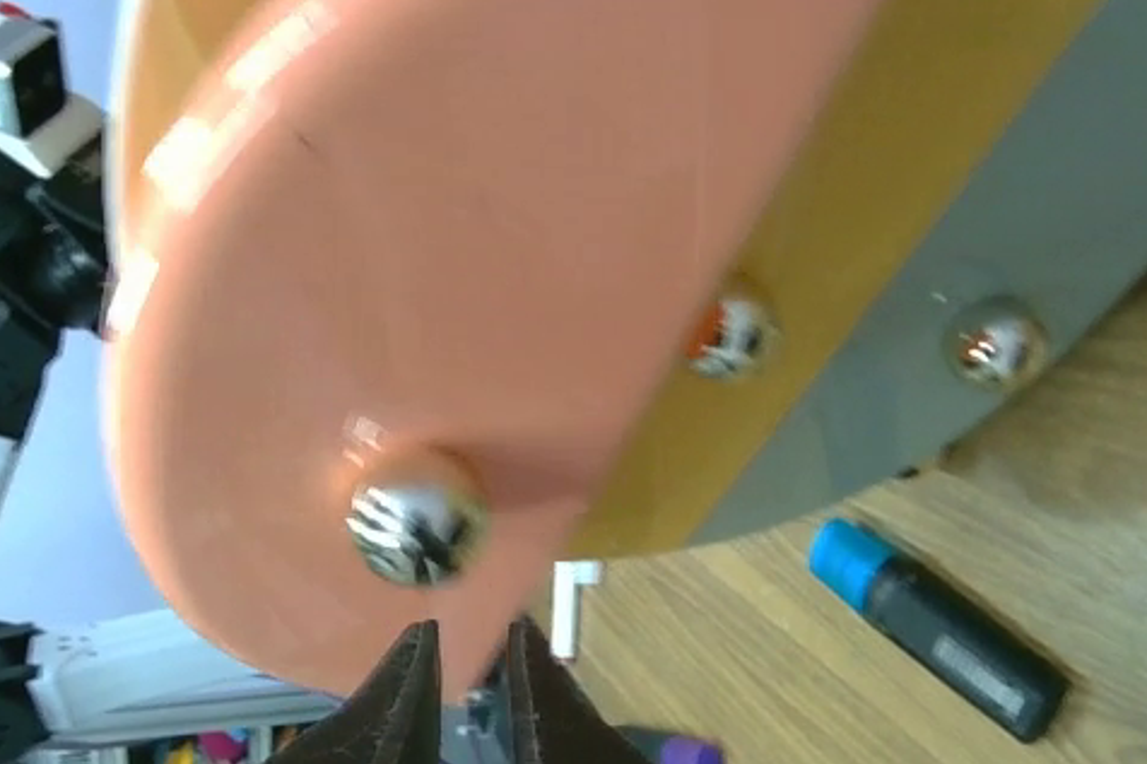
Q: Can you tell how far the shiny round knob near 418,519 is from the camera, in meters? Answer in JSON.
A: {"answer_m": 0.138}
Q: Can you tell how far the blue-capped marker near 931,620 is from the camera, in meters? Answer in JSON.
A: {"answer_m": 0.308}
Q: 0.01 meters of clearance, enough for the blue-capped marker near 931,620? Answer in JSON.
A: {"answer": false}
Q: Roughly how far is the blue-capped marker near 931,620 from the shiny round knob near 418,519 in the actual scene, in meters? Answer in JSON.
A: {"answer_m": 0.229}
